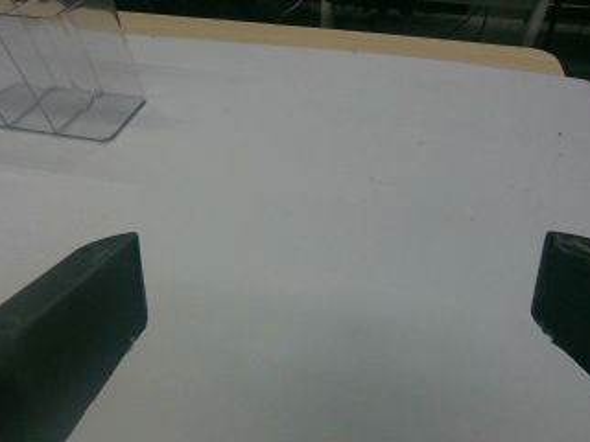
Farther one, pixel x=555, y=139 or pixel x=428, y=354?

pixel x=555, y=139

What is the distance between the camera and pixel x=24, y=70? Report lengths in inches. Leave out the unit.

10.0

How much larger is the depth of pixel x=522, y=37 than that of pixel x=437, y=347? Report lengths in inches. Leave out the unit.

48.1

